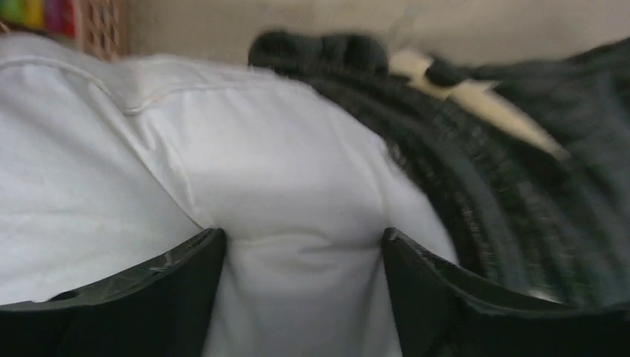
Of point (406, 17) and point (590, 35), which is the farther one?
point (590, 35)

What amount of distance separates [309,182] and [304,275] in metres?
0.04

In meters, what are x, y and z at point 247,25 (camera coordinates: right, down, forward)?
(-0.075, -0.162, 0.331)

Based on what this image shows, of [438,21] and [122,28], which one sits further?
[438,21]

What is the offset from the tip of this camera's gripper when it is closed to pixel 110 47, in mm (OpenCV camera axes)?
(-176, -142, 128)

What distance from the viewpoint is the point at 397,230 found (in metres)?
0.14

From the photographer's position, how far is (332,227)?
142 millimetres

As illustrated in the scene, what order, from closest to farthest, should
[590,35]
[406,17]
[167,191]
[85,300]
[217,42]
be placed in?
[85,300] < [167,191] < [217,42] < [406,17] < [590,35]

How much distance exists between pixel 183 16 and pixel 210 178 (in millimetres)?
256

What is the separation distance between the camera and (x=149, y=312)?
0.271 ft

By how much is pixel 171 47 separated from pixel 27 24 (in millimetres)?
106

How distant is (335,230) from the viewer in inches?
5.61

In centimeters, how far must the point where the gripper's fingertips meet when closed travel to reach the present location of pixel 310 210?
1.4

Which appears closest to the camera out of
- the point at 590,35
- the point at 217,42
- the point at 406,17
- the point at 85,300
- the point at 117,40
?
the point at 85,300

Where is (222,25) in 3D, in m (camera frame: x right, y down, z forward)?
(-0.100, -0.160, 0.325)

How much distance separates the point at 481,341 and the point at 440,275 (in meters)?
0.03

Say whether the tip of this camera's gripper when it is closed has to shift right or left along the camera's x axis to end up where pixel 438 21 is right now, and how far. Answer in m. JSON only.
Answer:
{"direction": "right", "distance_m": 0.152}

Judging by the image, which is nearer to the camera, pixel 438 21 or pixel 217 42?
pixel 217 42

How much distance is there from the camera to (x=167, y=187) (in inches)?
5.40

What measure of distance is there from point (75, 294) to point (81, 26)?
0.877 ft

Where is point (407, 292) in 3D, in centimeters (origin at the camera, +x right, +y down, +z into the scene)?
(3.0, 3.8, 11.0)

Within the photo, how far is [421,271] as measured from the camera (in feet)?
0.32

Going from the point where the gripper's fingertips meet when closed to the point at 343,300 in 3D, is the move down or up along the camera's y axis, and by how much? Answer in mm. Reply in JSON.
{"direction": "down", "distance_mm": 27}

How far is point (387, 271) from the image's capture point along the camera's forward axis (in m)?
0.14

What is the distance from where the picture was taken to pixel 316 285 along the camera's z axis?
136 millimetres

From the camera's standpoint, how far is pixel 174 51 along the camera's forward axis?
1.037ft

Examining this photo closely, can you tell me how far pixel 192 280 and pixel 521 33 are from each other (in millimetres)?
490
